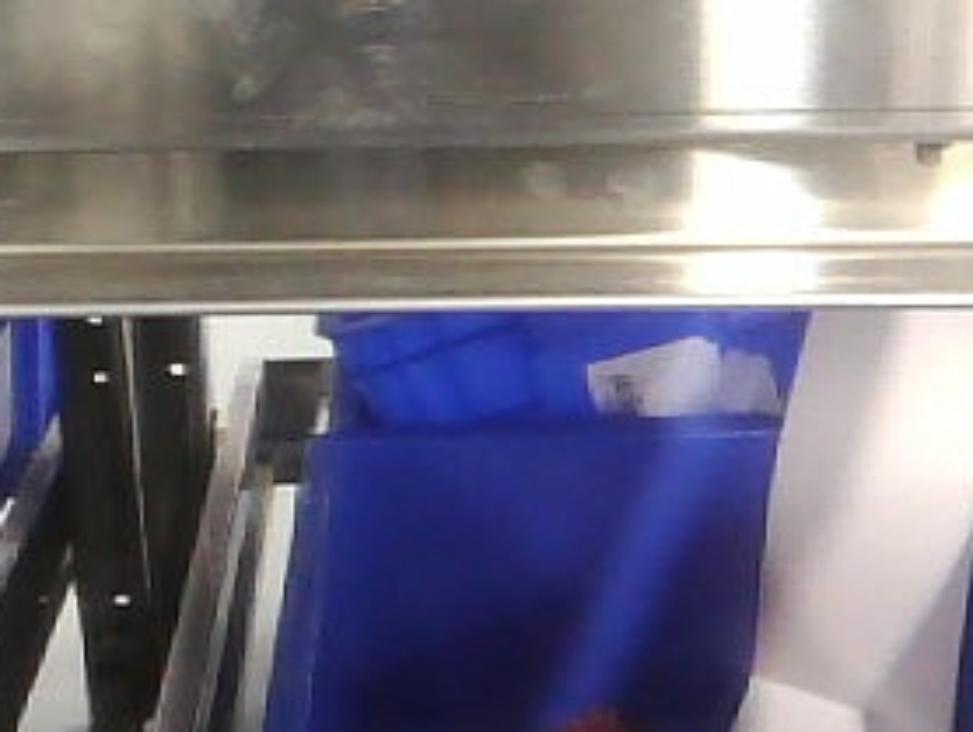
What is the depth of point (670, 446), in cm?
89.8
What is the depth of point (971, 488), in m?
0.84
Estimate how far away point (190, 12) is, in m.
0.29
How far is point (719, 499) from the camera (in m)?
0.90
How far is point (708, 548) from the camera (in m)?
0.91
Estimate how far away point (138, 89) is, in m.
0.29
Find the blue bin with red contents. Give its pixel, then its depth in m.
(411, 586), 0.920 m
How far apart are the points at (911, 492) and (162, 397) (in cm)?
59.5
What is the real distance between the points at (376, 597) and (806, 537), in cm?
22.9
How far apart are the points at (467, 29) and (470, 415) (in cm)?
68.0
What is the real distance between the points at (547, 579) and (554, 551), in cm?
1.6
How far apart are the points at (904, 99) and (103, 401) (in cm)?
103.2
